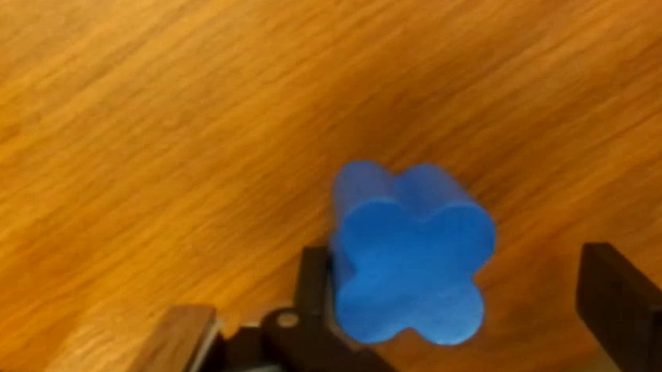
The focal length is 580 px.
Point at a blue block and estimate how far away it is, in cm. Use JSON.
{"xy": [412, 268], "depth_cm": 14.0}
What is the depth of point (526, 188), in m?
0.173
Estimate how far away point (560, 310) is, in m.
0.187
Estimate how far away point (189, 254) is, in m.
0.175
